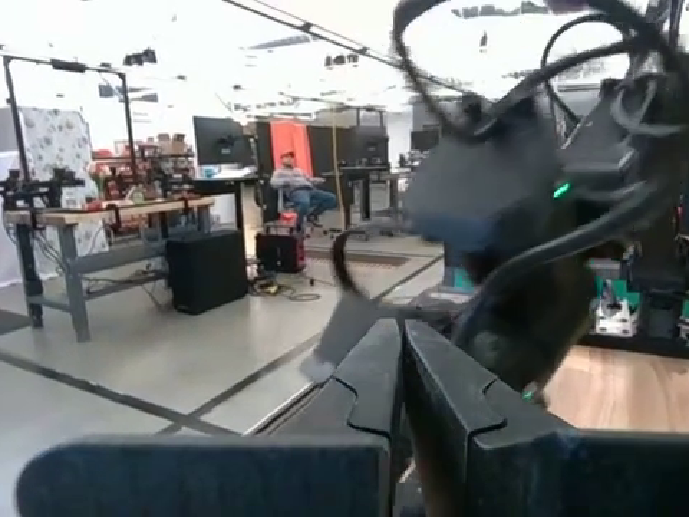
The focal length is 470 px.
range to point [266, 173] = 4.939 m
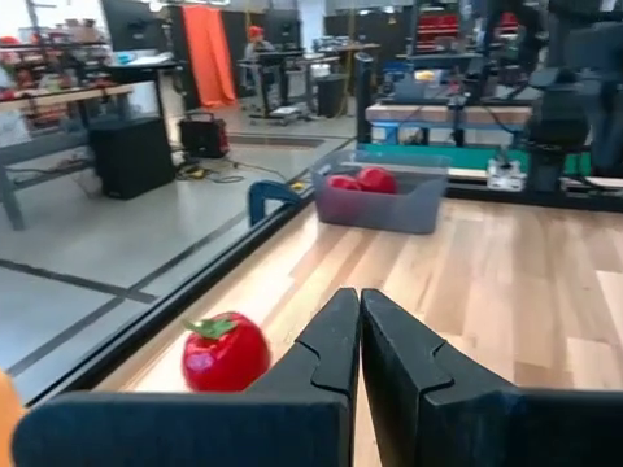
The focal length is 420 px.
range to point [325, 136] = 5.355 m
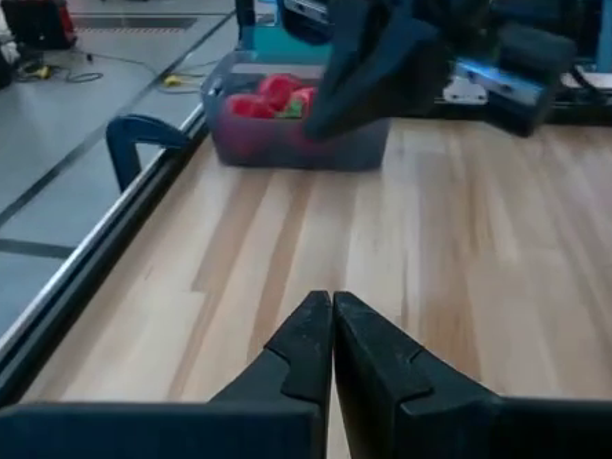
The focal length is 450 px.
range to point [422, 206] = 0.415 m
